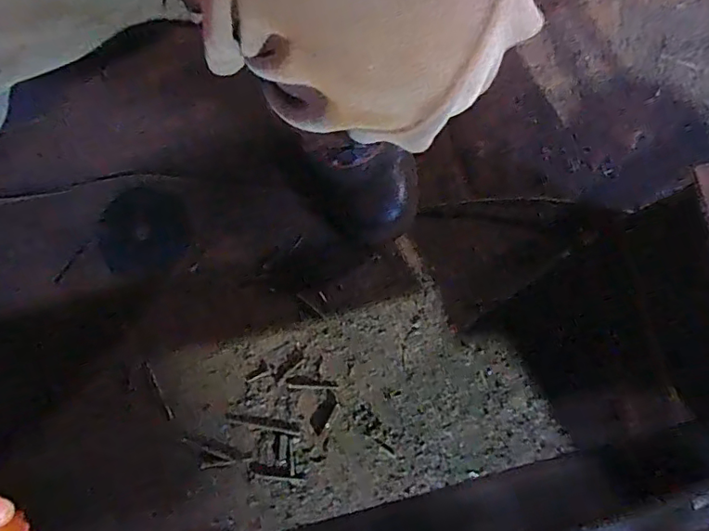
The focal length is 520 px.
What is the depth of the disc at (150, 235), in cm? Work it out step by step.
Edges: (96, 232), (191, 232)
Actual size ≈ 10.6 cm
Apparent size = 191 − 96 = 95 px
Depth = focal length × actual size / apparent size = 520 × 10.6 / 95 = 58.0 cm
